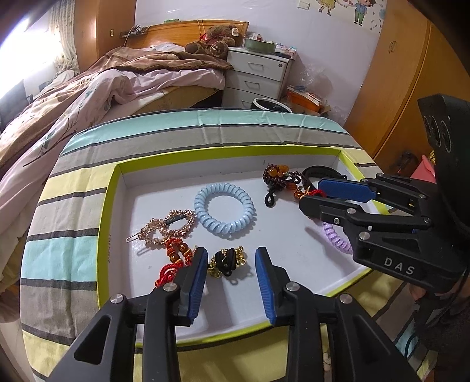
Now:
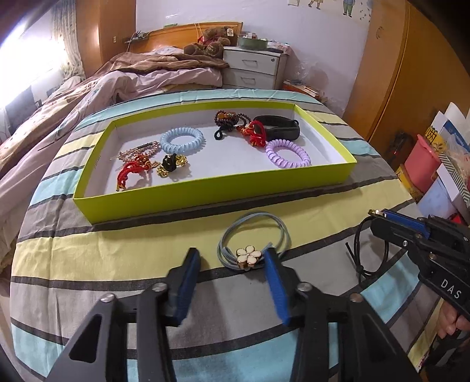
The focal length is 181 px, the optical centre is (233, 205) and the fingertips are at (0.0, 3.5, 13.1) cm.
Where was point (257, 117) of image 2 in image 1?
[306, 169]
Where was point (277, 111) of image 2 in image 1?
[322, 159]
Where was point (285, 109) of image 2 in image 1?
[330, 155]
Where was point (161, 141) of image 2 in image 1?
[196, 209]
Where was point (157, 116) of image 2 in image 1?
[182, 160]
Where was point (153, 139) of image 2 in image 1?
[181, 199]
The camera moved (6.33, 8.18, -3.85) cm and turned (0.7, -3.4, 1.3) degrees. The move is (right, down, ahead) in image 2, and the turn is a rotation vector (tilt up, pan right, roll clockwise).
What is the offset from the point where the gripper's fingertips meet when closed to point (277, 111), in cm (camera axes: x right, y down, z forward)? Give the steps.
Same point in image 1: (322, 159)
Lens distortion: too large to triangulate
Depth ≈ 24.7 cm
Right of the camera ≈ 6.8 cm
Down from the camera ≈ -14.6 cm
Offset = (right, down, depth) - fingertips = (6.8, -14.6, 24.7) - (0.0, 3.5, 13.1) = (6.8, -18.1, 11.6) cm
Between the fingers? no
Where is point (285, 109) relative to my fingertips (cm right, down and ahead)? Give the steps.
Same point in image 1: (330, 155)
Lens distortion: too large to triangulate
Depth ≈ 24.8 cm
Right of the camera ≈ 8.3 cm
Down from the camera ≈ -15.2 cm
Offset = (right, down, depth) - fingertips = (8.3, -15.2, 24.8) - (0.0, 3.5, 13.1) = (8.3, -18.7, 11.7) cm
Between the fingers? no
